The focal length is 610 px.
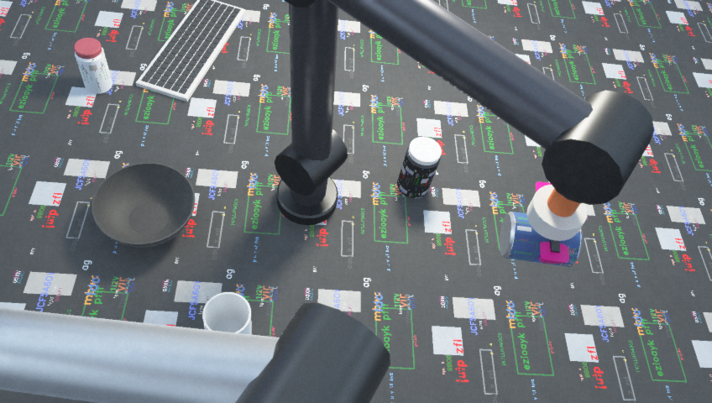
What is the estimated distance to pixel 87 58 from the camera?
4.395ft

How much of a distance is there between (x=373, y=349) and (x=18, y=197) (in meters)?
1.015

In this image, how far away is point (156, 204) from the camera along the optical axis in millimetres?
1281

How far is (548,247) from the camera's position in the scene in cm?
88.8

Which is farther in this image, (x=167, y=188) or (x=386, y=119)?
(x=386, y=119)

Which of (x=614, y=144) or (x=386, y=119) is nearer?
(x=614, y=144)

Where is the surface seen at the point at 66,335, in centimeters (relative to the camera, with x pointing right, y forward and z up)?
(-26.8, 56.6, -12.4)

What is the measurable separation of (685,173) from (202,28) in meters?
1.282

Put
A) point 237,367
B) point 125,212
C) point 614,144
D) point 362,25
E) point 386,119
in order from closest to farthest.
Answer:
1. point 237,367
2. point 614,144
3. point 125,212
4. point 386,119
5. point 362,25

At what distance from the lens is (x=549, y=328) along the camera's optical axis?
1.240 m

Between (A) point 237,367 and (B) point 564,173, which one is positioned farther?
(B) point 564,173

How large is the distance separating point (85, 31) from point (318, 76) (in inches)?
33.69

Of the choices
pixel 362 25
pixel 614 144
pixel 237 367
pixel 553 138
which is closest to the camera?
pixel 237 367

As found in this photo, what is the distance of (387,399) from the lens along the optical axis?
1117 mm

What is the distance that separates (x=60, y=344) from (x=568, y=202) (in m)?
0.644

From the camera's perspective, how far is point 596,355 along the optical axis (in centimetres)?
122.0

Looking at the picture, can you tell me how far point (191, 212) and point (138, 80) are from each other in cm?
44.0

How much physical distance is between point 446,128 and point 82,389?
1.125 meters

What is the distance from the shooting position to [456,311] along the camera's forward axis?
4.051ft

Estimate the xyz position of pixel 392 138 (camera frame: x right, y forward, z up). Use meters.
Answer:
(0.088, 1.473, 0.151)

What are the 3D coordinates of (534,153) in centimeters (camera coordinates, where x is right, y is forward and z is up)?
(44.0, 150.7, 11.9)

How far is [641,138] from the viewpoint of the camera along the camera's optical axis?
74.5cm

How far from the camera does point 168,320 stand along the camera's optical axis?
1147mm
